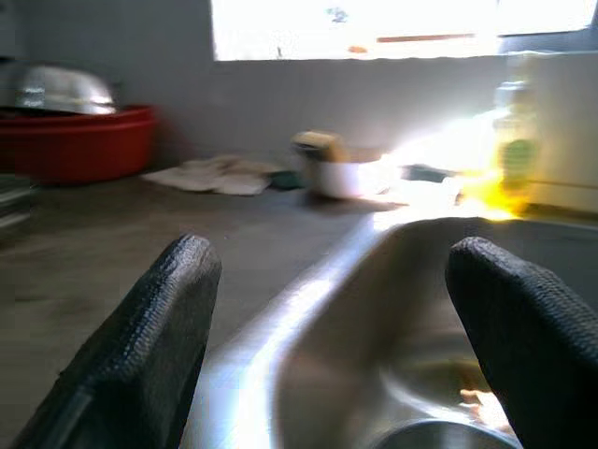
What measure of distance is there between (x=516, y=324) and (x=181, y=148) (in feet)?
2.78

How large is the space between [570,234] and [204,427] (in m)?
0.47

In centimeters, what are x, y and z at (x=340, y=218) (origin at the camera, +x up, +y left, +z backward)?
(0.2, -4.8, -46.9)

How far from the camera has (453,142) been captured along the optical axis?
547 mm

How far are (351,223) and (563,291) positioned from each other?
38.6 centimetres

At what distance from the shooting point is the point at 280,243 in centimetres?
39.8

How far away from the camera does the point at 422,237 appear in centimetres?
47.0

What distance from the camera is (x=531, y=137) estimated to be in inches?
17.32

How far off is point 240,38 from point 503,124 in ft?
1.83

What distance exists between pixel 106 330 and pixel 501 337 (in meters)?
0.07

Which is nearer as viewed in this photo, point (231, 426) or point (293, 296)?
point (231, 426)

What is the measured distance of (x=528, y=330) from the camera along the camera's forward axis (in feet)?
0.23

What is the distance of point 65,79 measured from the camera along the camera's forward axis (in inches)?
24.24

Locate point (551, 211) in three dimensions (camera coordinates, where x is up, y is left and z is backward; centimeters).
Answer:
(1.1, -32.5, -49.1)

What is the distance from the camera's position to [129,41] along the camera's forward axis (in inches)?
32.32

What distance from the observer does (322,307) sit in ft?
0.99

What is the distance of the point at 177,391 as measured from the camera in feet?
0.23

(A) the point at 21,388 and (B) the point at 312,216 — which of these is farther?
(B) the point at 312,216

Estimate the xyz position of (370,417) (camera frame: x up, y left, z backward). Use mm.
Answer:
(-213, -74, -407)

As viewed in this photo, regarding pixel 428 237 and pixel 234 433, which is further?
pixel 428 237

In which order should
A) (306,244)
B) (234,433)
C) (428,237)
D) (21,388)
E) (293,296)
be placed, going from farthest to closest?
(428,237), (306,244), (293,296), (21,388), (234,433)

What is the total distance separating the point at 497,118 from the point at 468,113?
6.9 cm

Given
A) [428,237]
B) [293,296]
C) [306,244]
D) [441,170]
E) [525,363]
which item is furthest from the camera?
[441,170]
